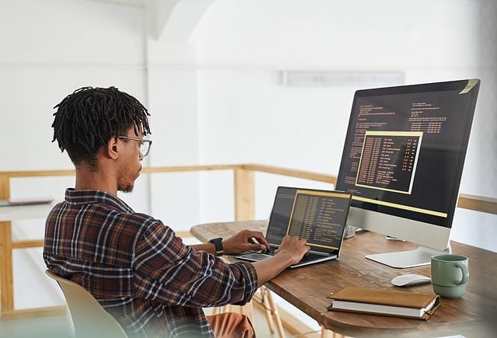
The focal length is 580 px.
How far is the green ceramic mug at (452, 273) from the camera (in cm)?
110.7
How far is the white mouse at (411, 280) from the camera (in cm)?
121.3
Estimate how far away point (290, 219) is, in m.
1.580
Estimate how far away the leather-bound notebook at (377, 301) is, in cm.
102.1
